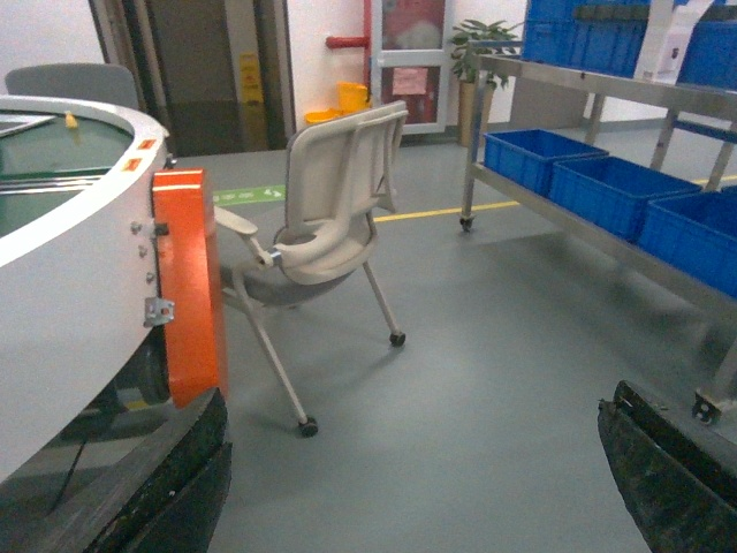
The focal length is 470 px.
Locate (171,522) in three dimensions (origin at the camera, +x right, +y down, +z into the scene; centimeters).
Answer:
(-3.5, 4.0, 7.9)

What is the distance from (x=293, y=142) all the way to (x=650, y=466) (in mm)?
972

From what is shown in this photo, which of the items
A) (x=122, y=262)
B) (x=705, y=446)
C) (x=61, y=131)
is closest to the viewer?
(x=705, y=446)

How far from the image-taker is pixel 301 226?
1.12 meters

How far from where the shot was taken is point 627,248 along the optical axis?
157.3 cm

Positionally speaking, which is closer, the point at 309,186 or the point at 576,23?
the point at 309,186

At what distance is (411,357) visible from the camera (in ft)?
5.48

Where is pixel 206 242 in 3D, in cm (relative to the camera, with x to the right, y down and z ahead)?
(-31.1, -8.3, 84.0)

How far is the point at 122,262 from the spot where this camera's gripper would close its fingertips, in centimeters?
72.8

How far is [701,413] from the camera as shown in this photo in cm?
140.3

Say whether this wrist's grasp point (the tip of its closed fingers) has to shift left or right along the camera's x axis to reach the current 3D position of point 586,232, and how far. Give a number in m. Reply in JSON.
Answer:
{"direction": "right", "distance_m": 0.765}

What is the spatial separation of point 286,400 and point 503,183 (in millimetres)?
1395

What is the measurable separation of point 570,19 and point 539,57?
9.60 inches

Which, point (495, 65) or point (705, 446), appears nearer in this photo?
point (705, 446)

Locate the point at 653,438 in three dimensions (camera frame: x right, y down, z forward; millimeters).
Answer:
(50, 27, 84)

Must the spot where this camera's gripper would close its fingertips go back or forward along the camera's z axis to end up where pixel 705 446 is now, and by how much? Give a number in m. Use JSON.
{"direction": "back", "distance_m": 0.020}

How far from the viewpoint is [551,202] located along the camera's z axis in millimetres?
1916

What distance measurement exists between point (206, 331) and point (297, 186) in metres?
0.39

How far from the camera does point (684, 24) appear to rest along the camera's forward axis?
1395 millimetres

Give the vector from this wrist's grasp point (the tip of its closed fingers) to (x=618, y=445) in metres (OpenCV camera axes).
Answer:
(0.042, 0.011, -0.002)

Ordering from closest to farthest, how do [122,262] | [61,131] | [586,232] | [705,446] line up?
[705,446] → [122,262] → [61,131] → [586,232]

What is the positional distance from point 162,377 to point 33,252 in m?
0.36

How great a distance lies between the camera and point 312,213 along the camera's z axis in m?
1.12

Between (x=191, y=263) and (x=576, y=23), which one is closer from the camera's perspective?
(x=191, y=263)

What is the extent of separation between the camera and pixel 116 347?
698 mm

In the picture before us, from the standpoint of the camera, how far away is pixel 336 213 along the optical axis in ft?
3.74

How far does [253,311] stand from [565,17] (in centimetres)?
165.6
